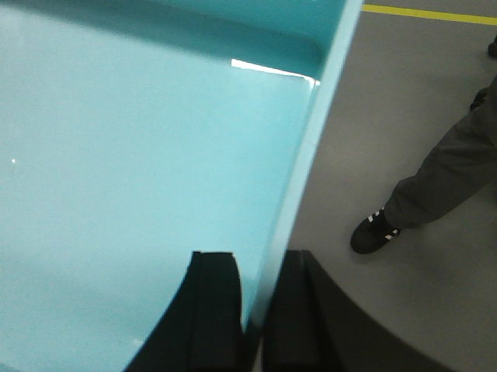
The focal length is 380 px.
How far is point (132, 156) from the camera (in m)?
0.21
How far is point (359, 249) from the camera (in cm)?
124.2
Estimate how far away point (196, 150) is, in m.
0.21
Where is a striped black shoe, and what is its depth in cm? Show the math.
Location: (375, 232)
Endpoints: (353, 248), (388, 222)
Size in pixels = sqrt((388 - 353)^2 + (248 - 222)^2) = 44 px
Real size: about 13.9 cm
Depth = focal length * real size / size in pixels = 380 * 13.9 / 44 = 120.0 cm
